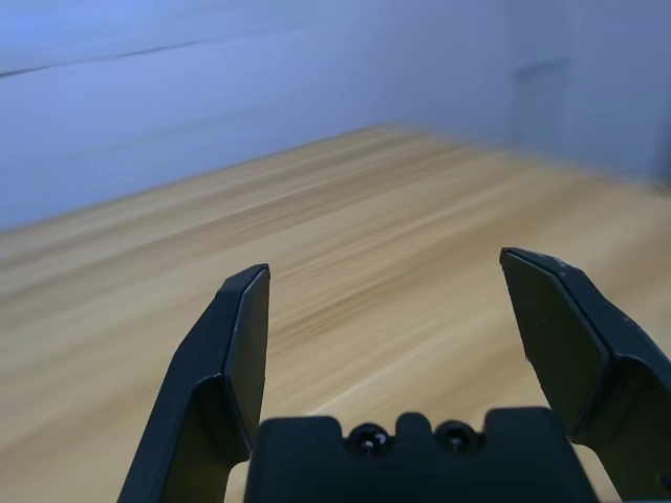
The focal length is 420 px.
The spot at <348, 93>: less than 2 metres from camera? yep
Is the spot at <217, 443> less than 0.1 metres out from the lens? yep
What distance separates the spot at <49, 99> from the camera? [metres] The spot at <49, 99> sits 0.727 metres from the camera.
Report the depth value at the spot at <416, 225>. [metres] The spot at <416, 225> lies at roughly 0.654 metres from the camera.
If I'm looking through this camera, how far away is the spot at <325, 34>? [metres] By my estimate, the spot at <325, 34> is 0.920 metres from the camera.
What's the spatial distance between the spot at <348, 93> and the spot at <217, 443>? [metres] The segment joining the spot at <348, 93> and the spot at <217, 443> has a length of 1.014 metres.
How far back from the lens is the spot at <449, 438>? [metres] The spot at <449, 438> sits 0.062 metres from the camera.
